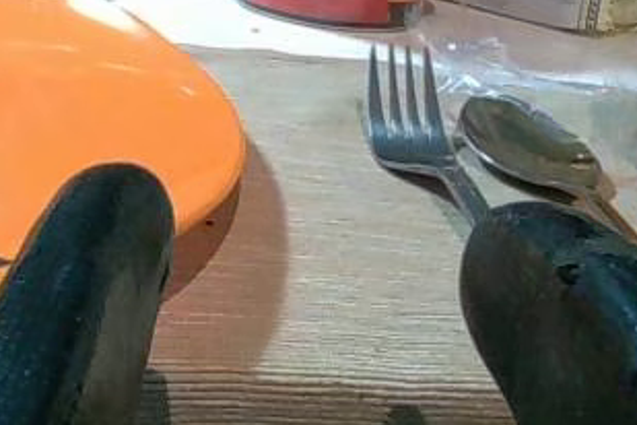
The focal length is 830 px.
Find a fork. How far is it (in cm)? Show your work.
Pixel: (413, 145)
Endpoints: (375, 154), (444, 127)
Size in pixels = sqrt((444 - 375)**2 + (154 - 127)**2) = 74 px
True size ~ 2.4 cm
Distance from the camera = focal length * true size / size in pixels = 830 * 2.4 / 74 = 26.9 cm
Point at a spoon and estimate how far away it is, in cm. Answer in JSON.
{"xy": [514, 135], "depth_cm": 26.4}
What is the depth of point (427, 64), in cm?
28.1
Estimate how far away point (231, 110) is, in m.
0.232
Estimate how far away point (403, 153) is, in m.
0.253
